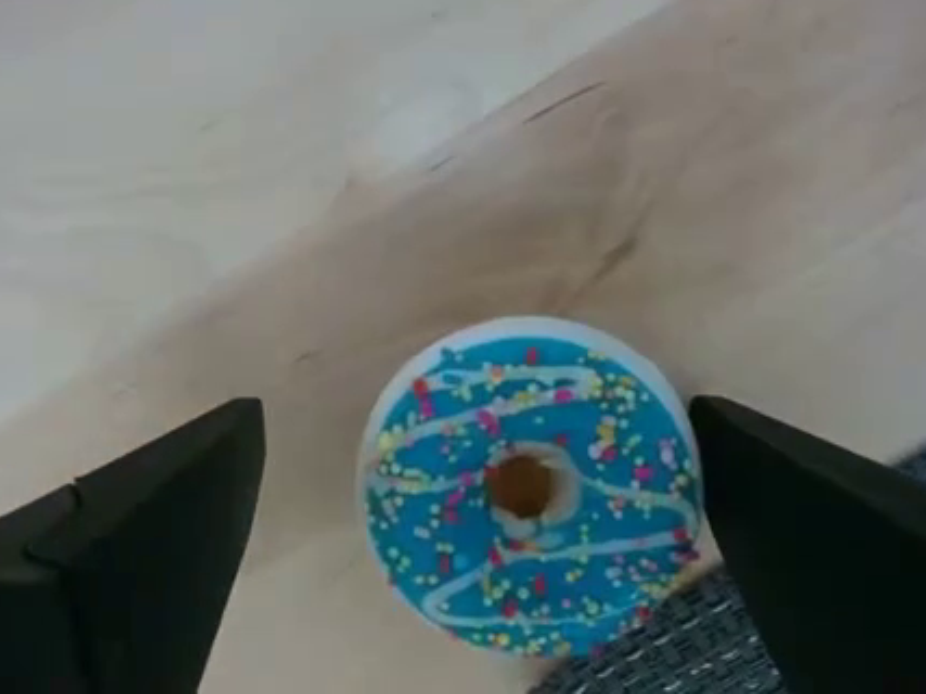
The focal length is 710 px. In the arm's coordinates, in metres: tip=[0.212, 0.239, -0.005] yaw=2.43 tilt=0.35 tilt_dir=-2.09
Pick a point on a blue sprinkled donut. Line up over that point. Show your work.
Blue sprinkled donut: at (541, 582)
Going straight down, the gripper lands at: (484, 433)
Gap right in the image ≈ 0.007 m
Gap up in the image ≈ -0.016 m
Image right, in the arm's axes = (cos(yaw), sin(yaw)) = (cos(2.43), sin(2.43)) = (-0.757, 0.653)
Image up, in the arm's axes = (-sin(yaw), cos(yaw)) = (-0.653, -0.757)
Move = gap right × image right + gap up × image up = 0.007 × (-0.757, 0.653) + (-0.016) × (-0.653, -0.757) = (0.005, 0.017) m
Goal = tip + move = (0.212, 0.239) + (0.005, 0.017) = (0.217, 0.256) m
Length of the move = √(0.005² + 0.017²) = 0.018 m
Lined up already (within 0.02 m)? 0.018 < 0.02, so yes
